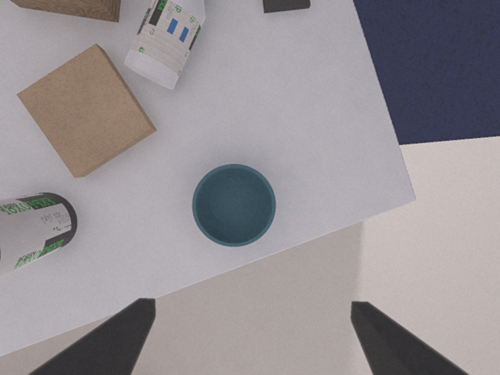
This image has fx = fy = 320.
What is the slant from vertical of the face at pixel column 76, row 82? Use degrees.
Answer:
90 degrees.
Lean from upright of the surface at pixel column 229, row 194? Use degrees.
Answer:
90 degrees.
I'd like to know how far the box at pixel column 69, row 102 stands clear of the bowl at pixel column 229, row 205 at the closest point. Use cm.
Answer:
8 centimetres.
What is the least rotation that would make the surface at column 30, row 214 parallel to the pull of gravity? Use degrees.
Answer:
0 degrees.
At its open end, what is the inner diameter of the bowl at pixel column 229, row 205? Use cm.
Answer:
8 centimetres.
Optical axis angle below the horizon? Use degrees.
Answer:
84 degrees.
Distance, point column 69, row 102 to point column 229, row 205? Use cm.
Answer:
21 centimetres.
